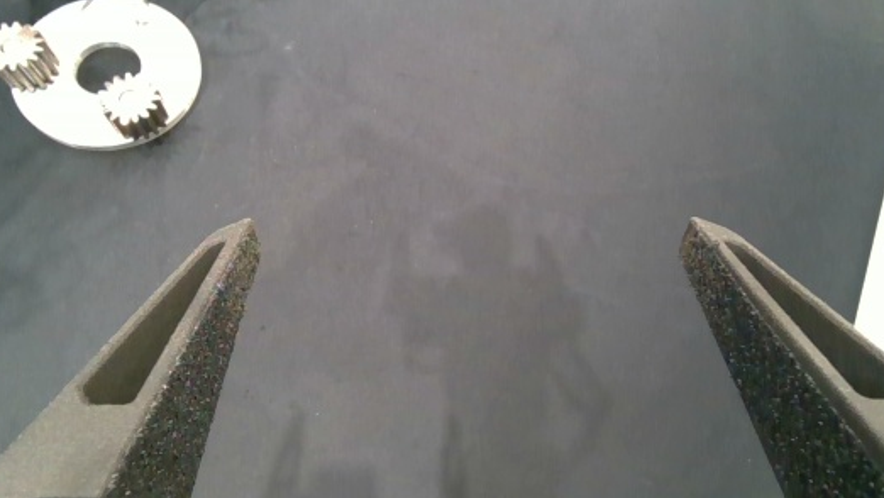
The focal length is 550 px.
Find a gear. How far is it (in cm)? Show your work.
Position in the image: (17, 55)
Opposite edges: (0, 76), (42, 34)
Size in the image = sqrt((42 - 0)^2 + (76 - 34)^2) = 59 px
Real size: about 4.3 cm
Distance from the camera = focal length * real size / size in the image = 550 * 4.3 / 59 = 40.1 cm
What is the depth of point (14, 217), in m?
0.393
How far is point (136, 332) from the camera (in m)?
0.090
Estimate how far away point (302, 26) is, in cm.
47.4
